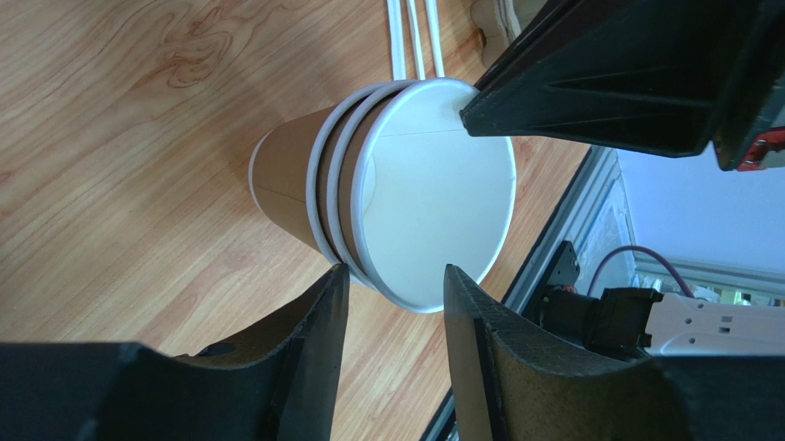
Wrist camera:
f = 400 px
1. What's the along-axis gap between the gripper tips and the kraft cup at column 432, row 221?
About 38 mm
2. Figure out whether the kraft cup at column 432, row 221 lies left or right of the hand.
Right
